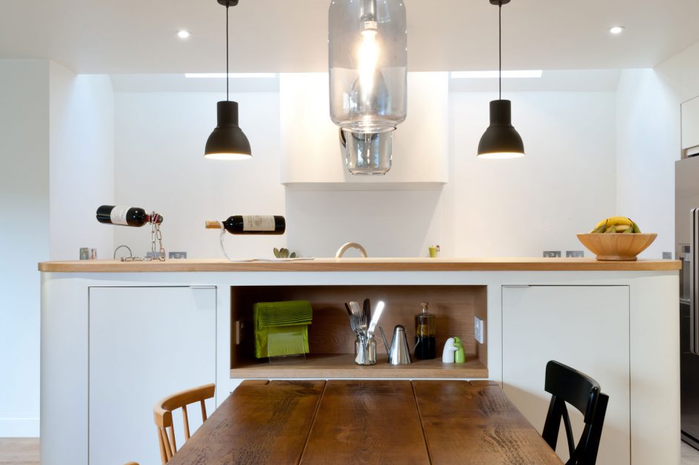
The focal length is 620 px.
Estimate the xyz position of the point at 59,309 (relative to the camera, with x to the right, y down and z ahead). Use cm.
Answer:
(-122, 33, 263)

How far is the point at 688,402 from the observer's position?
3.76m

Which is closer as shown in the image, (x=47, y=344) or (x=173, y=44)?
(x=47, y=344)

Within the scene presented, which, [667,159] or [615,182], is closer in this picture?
[667,159]

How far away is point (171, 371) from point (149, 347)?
0.46 feet

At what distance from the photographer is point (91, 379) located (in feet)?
8.64

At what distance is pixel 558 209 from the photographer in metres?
5.47

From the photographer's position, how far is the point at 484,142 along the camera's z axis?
11.3 ft

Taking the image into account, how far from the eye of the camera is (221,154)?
3.46m

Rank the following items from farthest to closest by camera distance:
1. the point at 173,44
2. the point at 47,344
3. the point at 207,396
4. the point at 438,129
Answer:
1. the point at 438,129
2. the point at 173,44
3. the point at 47,344
4. the point at 207,396

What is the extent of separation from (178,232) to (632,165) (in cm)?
392

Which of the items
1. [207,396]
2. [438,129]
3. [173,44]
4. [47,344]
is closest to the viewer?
[207,396]

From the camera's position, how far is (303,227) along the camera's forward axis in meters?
5.44

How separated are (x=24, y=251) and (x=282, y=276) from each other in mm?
2396

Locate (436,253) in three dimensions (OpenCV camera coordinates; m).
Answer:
(0.76, 0.18, 5.37)

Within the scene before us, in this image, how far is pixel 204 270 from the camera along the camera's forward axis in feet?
8.56

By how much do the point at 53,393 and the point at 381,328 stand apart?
143 cm

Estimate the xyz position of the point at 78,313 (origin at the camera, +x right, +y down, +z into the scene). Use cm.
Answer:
(-115, 34, 264)

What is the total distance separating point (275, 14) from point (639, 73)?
9.99 feet

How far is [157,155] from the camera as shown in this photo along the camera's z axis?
5.56 metres

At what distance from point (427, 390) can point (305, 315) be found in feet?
2.74

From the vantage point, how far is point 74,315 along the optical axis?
2639mm

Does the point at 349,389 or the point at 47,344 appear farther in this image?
the point at 47,344
